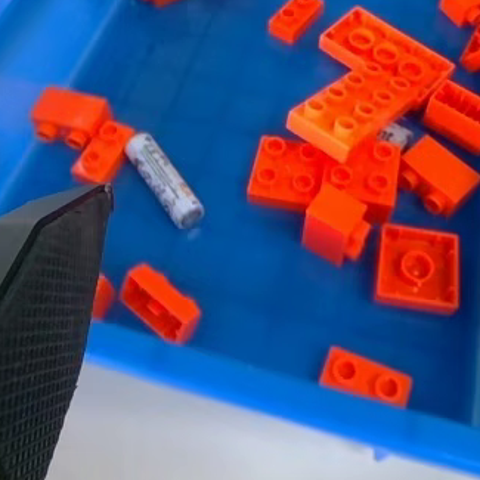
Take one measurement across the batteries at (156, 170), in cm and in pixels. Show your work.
Real span ≈ 4.7 cm
Opposite edges: (132, 137), (196, 224)
Span in pixels = √((196 − 132)² + (224 − 137)²) = 108 px
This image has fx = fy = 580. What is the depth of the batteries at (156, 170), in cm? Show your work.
Depth = focal length × real span ÷ span in pixels = 580 × 4.7 ÷ 108 = 25.2 cm
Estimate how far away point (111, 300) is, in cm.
21.8
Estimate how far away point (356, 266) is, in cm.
23.0
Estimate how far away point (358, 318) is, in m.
0.219
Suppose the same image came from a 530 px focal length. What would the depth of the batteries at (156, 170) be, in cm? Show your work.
Depth = focal length × real span ÷ span in pixels = 530 × 4.7 ÷ 108 = 23.1 cm
